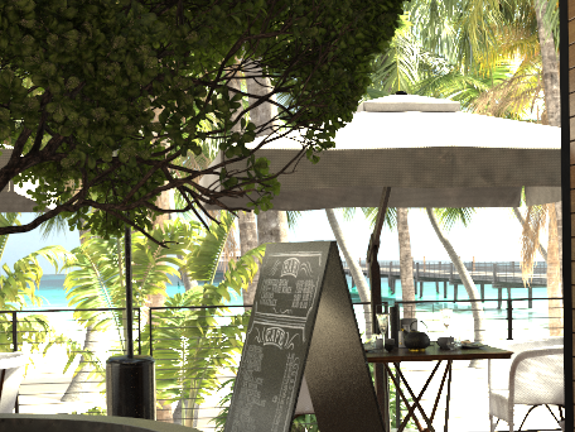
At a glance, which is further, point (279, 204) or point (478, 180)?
point (279, 204)

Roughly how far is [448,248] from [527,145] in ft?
105

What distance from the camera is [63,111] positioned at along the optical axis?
5.78 feet

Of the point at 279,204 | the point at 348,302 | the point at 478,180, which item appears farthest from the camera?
the point at 279,204

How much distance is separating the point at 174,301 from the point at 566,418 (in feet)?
30.7

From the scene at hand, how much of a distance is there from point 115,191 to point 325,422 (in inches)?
101

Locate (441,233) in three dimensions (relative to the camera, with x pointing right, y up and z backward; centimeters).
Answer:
(531, -59, -3825)

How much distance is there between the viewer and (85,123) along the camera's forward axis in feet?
5.92

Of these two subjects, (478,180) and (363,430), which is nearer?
(363,430)

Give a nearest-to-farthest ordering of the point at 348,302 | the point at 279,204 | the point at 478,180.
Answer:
the point at 348,302 < the point at 478,180 < the point at 279,204

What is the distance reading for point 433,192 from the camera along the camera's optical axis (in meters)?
8.16

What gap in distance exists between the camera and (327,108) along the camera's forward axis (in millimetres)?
2419

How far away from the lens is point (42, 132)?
2823mm

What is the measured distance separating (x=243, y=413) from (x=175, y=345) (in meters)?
8.37

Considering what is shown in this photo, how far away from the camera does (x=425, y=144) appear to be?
573 cm

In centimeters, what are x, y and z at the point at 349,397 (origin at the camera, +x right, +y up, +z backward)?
(29, -85, -521)

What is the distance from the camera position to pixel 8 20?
162 centimetres

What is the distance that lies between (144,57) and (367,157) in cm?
391

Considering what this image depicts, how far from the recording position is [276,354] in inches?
202

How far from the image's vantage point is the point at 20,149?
2607mm

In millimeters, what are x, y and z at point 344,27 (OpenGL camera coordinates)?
(120, 390, -2344)

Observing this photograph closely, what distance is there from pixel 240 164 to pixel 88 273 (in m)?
9.08
